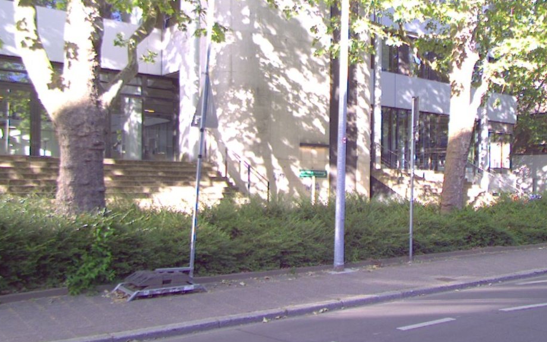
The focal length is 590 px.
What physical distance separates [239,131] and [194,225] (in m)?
9.80

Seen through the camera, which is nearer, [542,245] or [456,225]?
[456,225]

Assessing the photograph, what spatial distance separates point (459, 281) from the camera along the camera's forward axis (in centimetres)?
956

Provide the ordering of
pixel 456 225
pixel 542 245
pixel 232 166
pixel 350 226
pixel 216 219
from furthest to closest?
pixel 232 166 → pixel 542 245 → pixel 456 225 → pixel 350 226 → pixel 216 219

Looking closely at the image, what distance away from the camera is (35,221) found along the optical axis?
8126 millimetres

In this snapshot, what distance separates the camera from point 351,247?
1130cm

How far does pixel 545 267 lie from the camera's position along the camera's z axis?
1109cm

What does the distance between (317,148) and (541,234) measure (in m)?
8.32

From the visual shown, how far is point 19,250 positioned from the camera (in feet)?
25.4

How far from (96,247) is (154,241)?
2.83ft

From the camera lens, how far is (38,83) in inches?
353

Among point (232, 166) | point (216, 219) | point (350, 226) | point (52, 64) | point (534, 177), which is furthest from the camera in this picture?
point (534, 177)

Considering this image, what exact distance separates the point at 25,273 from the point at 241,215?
380cm

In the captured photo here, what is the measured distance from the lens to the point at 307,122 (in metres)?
20.5

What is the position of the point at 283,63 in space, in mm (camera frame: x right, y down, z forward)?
(371, -3480, 19943)

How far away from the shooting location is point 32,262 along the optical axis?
25.6 ft

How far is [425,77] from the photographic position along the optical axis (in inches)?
1230

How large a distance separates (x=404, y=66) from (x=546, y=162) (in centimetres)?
1992

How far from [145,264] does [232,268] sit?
1.44 meters

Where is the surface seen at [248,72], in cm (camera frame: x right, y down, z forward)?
(-78, -307, 1935)

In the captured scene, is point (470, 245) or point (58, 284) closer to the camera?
point (58, 284)

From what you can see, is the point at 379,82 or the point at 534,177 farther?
the point at 534,177

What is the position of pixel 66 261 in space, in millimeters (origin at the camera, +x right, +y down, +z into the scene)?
(-2735, 1162, 8132)
